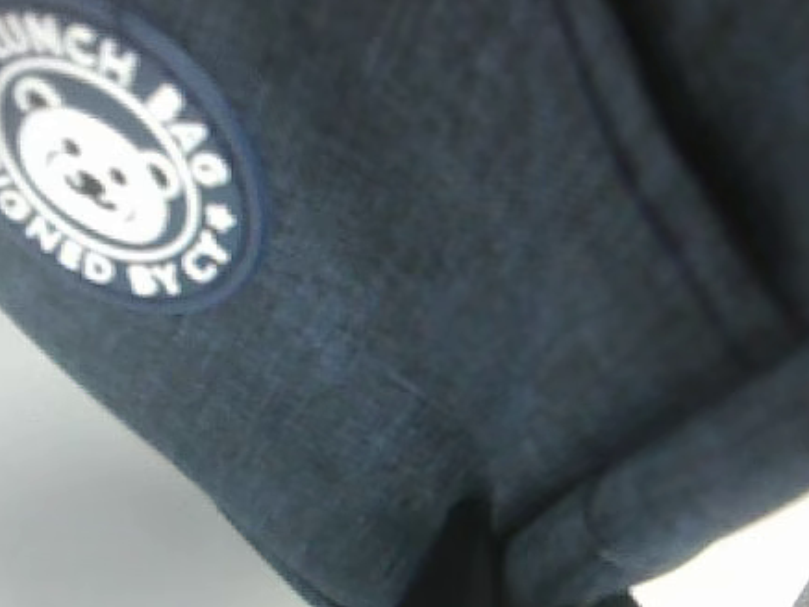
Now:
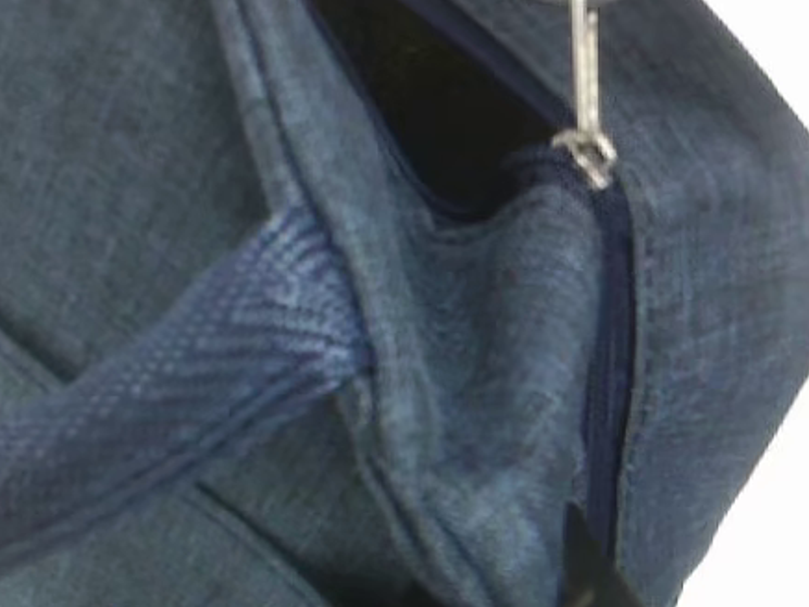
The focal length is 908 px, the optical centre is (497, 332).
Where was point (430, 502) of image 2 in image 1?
moved
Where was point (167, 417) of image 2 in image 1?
out of view
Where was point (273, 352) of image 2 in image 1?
out of view
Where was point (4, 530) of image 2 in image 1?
out of view
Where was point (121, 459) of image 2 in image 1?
out of view
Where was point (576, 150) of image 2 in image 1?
out of view
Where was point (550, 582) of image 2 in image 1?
on the gripper
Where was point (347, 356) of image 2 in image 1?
out of view
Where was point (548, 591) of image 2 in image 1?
on the gripper
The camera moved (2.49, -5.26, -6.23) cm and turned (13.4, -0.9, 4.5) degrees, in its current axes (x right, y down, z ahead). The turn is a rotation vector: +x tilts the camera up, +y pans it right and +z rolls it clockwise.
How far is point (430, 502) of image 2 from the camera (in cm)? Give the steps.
Same point in image 1: it moved, so can't triangulate
Depth by eye ≈ 8.9 cm
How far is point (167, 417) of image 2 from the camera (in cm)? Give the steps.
Same point in image 1: out of view, so can't triangulate
Depth by eye ≈ 9.4 cm
